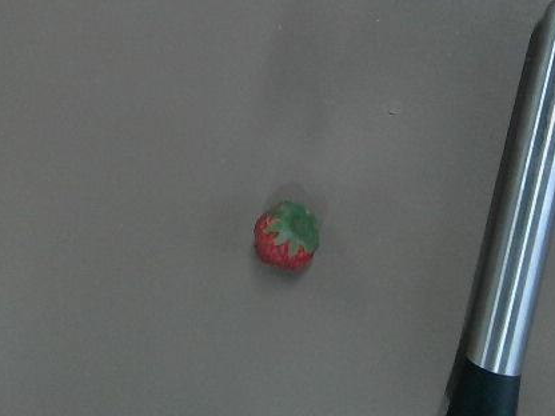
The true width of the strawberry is 3.2 cm.
